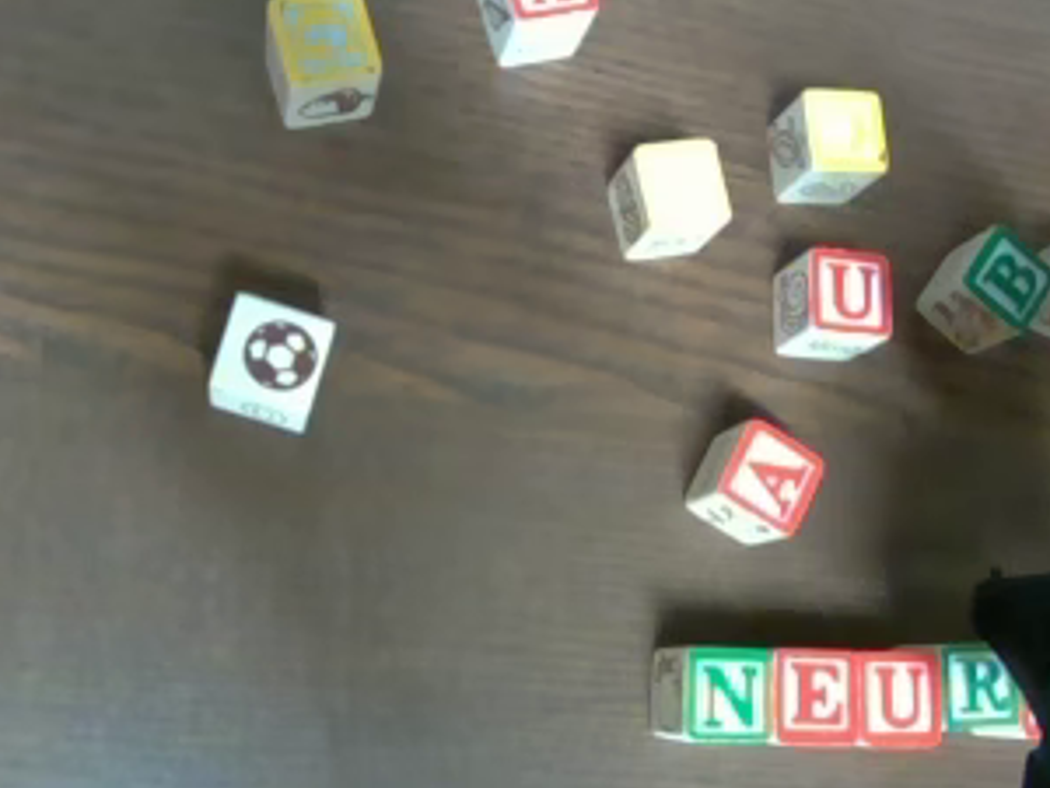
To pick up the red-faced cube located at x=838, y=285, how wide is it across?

About 3.8 centimetres.

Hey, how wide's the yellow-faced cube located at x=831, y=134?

About 4.0 centimetres.

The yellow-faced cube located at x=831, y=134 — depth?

About 39.6 centimetres.

